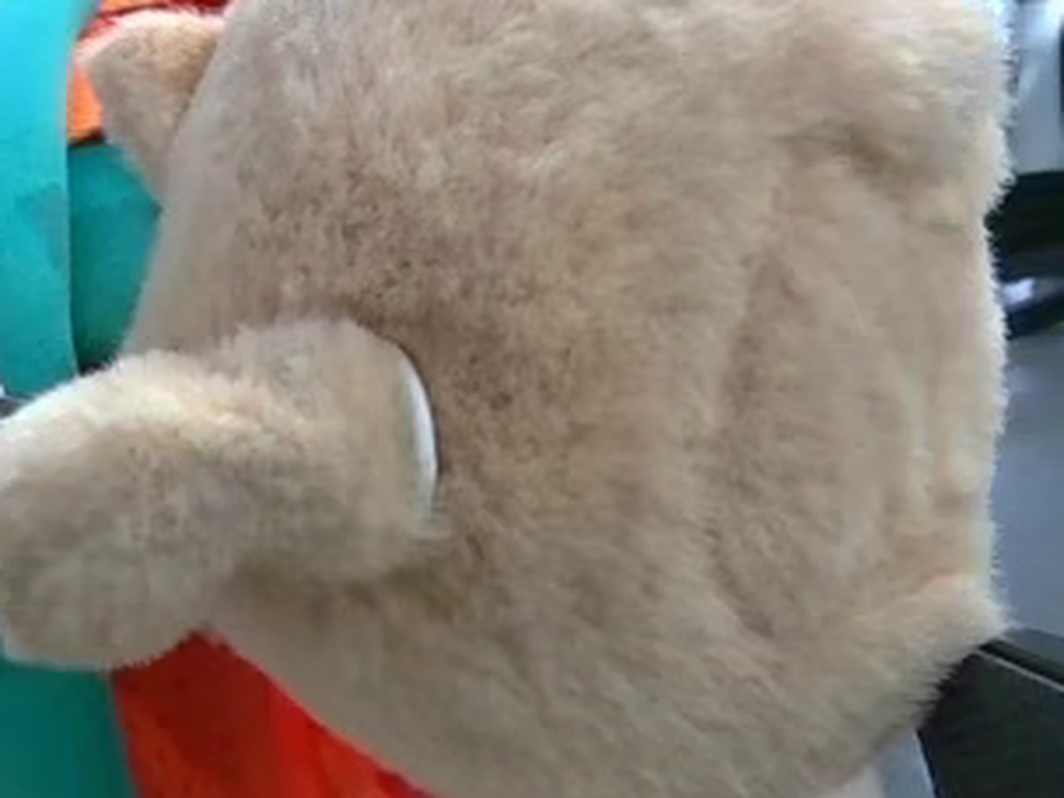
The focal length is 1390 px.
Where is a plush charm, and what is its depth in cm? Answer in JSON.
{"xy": [544, 411], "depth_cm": 9.4}
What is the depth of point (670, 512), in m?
0.095
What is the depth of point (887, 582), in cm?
9.8
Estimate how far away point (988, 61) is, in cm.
9.4
